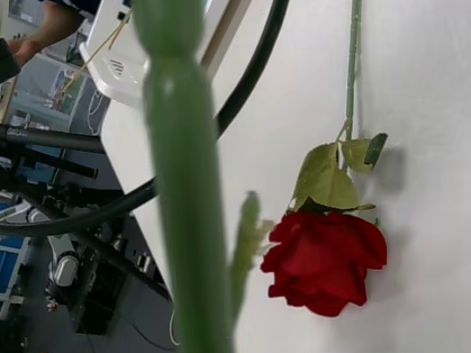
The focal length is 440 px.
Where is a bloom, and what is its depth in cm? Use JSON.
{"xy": [322, 264], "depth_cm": 28.1}
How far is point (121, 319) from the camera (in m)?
2.476
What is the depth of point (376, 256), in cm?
29.0
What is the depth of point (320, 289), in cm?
28.2
